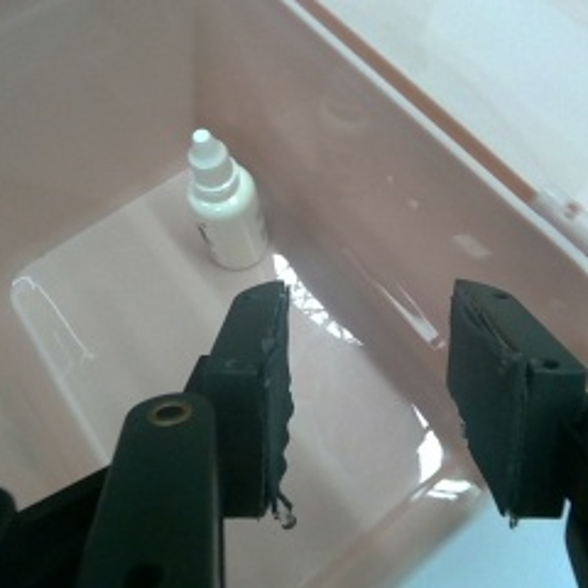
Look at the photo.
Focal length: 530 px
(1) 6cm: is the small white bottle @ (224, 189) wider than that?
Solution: No
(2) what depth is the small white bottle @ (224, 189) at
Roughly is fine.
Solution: 22cm
